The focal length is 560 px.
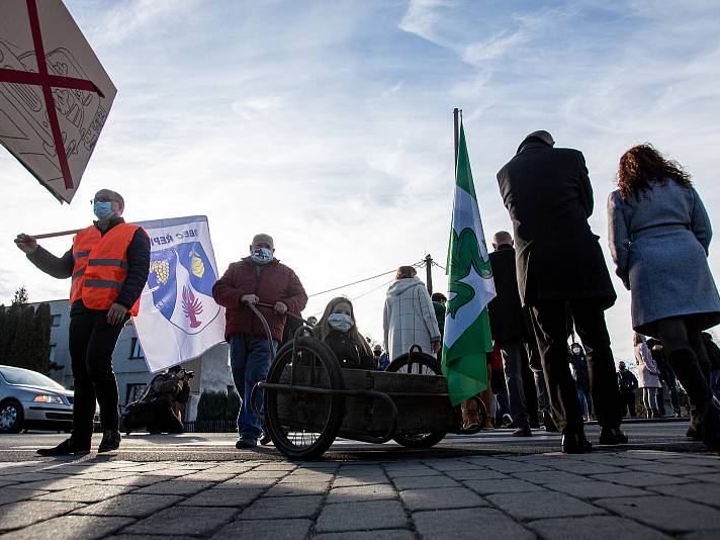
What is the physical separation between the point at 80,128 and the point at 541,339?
3.27 metres

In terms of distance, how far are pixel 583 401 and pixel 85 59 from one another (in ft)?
34.8

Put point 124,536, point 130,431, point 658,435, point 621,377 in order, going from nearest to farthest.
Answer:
point 124,536
point 658,435
point 130,431
point 621,377

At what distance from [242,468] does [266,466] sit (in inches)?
6.4

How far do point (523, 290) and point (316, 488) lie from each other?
2.00 meters

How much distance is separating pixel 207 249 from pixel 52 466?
7133 mm

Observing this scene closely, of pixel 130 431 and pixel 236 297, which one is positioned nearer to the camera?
pixel 236 297

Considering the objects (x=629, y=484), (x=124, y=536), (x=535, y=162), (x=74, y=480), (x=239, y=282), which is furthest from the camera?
(x=239, y=282)

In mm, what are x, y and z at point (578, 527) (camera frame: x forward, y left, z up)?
(1356, -531, -624)

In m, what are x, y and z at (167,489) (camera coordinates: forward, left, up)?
(2.32, 0.78, -0.90)

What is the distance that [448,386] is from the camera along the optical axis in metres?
4.06

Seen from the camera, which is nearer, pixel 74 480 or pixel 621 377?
pixel 74 480

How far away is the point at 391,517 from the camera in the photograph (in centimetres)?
163

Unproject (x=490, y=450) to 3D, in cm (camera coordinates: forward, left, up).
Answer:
(389, -91, -125)

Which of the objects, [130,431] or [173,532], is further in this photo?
[130,431]

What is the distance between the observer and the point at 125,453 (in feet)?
14.0

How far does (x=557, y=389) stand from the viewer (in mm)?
3456

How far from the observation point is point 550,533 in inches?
52.1

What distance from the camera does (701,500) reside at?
1524mm

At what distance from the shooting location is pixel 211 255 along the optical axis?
33.6 feet

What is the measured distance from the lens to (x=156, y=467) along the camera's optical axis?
10.5 feet

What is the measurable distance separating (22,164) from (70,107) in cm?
66

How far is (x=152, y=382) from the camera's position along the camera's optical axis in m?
9.90
